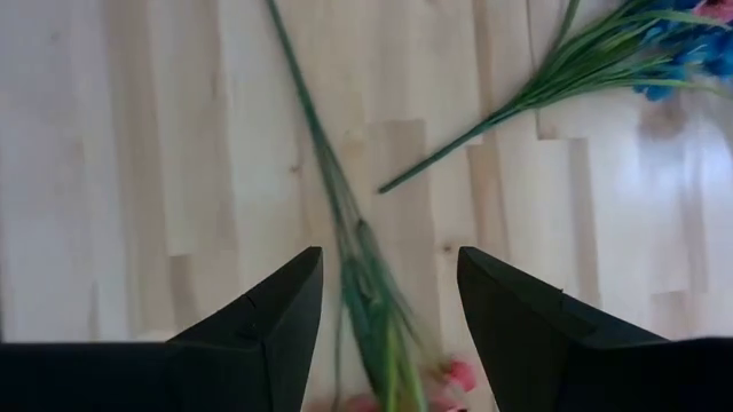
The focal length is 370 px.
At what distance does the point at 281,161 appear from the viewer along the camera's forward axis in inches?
9.81

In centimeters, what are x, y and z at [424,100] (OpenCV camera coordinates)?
(4.2, -7.3, 26.5)

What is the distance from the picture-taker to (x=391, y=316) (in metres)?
0.249

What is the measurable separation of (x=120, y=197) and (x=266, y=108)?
0.353 ft

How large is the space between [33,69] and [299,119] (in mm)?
163

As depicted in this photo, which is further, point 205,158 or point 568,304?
point 205,158

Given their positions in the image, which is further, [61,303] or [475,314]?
[61,303]

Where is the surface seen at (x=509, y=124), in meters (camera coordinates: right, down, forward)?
(0.107, -0.058, 0.275)

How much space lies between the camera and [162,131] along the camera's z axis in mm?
238

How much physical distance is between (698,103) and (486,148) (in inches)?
7.47

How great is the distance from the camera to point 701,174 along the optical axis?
0.300m

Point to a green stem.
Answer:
(331, 181)

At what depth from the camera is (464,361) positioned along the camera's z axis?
0.873ft

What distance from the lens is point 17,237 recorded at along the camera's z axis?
22.4 cm

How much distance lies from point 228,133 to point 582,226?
0.266 metres

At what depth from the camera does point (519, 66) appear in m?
0.277

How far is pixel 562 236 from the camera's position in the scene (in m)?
0.281
